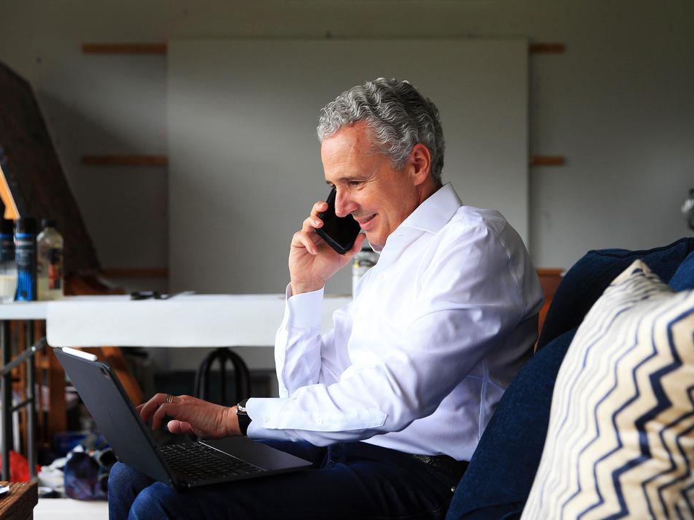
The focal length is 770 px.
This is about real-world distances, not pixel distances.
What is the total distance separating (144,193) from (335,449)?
385cm

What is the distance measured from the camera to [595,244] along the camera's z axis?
508cm

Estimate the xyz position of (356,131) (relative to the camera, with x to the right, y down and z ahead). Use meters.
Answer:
(0.02, -0.25, 1.50)

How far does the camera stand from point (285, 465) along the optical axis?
1314 mm

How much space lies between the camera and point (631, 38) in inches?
199

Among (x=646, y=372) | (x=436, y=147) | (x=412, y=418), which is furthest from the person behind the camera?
(x=436, y=147)

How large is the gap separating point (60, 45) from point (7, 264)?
268cm

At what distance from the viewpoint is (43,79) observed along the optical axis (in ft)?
16.0

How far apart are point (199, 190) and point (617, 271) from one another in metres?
4.02

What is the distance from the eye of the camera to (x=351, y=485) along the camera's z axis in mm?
1251

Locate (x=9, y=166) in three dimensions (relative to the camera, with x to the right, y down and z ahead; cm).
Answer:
(-152, -42, 341)

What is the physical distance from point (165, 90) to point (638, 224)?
10.6 ft

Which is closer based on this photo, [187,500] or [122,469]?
[187,500]

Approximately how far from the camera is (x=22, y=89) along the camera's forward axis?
4397 millimetres

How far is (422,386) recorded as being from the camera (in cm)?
124

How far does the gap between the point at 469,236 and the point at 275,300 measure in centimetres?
141

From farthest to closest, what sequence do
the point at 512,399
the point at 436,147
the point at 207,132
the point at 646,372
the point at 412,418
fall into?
1. the point at 207,132
2. the point at 436,147
3. the point at 412,418
4. the point at 512,399
5. the point at 646,372

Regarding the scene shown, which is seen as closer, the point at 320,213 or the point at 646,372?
the point at 646,372

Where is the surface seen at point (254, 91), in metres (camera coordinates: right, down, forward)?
(-0.60, -1.09, 4.93)

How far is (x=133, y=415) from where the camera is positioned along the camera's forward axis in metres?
1.16

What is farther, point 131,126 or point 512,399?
point 131,126

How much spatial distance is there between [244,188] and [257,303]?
8.24 ft

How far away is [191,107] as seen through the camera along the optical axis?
4.91 m
